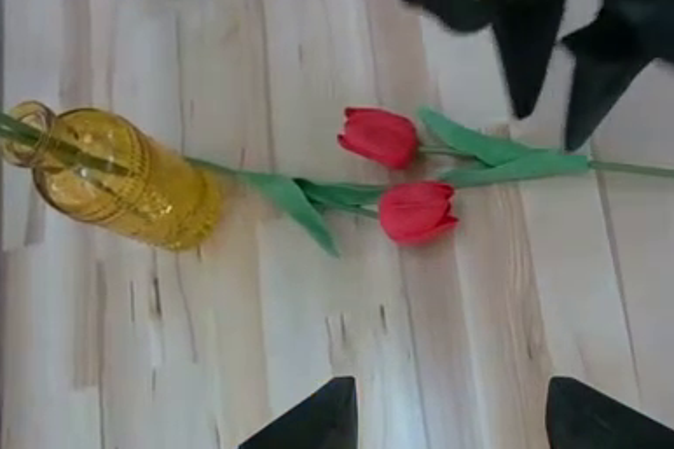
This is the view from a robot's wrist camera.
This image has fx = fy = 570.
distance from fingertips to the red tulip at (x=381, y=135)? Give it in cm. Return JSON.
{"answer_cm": 26.0}
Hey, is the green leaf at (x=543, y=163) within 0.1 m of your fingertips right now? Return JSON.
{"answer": false}
